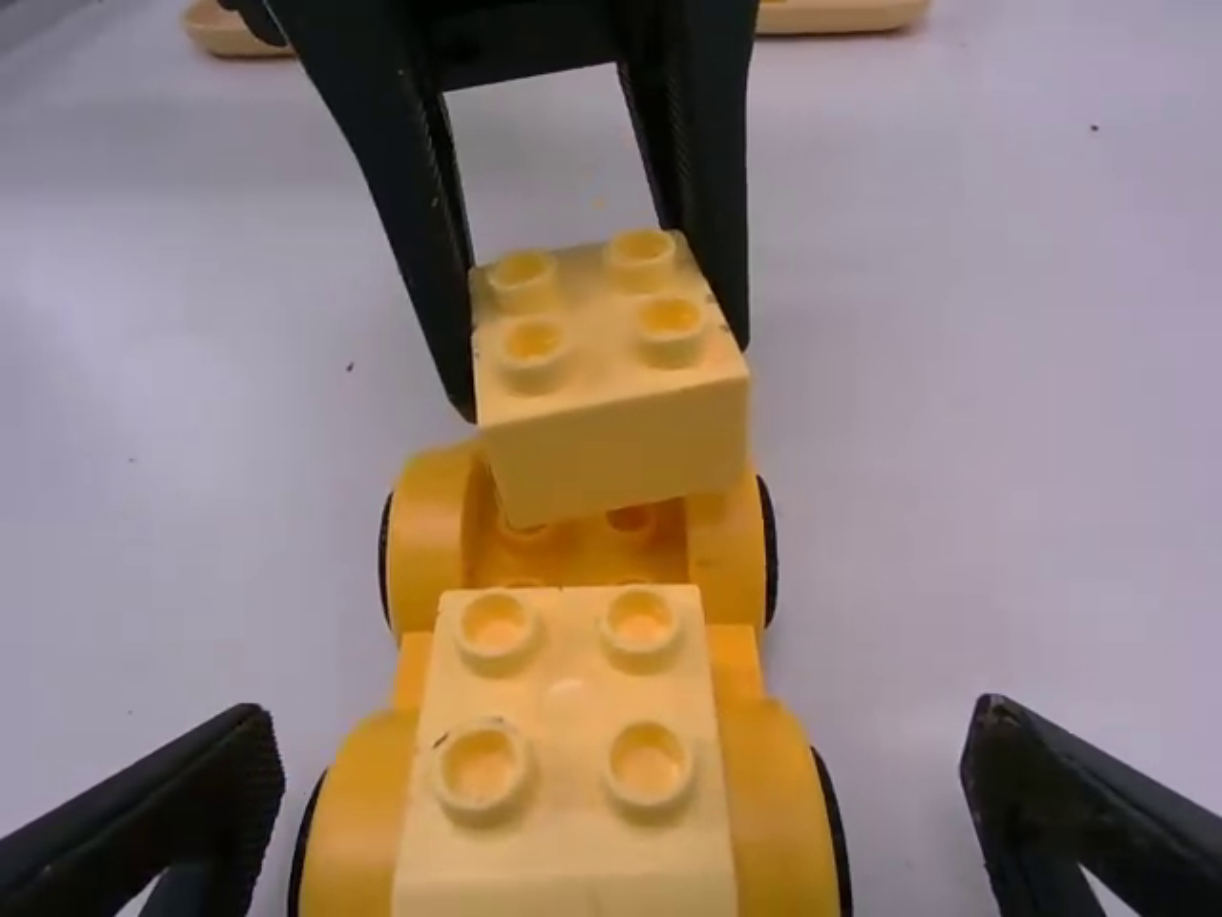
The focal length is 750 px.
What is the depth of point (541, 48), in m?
0.145
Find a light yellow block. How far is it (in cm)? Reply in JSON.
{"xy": [566, 788], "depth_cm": 7.3}
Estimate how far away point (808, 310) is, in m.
0.202
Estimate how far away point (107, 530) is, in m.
0.151
